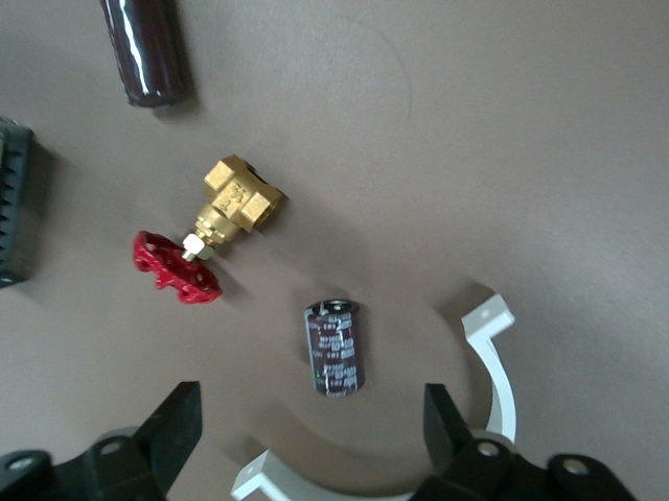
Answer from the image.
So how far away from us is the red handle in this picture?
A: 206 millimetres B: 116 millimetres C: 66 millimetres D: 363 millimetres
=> A: 206 millimetres
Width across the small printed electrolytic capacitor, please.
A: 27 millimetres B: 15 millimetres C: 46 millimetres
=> A: 27 millimetres
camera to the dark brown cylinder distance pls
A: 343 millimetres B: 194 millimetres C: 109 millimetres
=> B: 194 millimetres
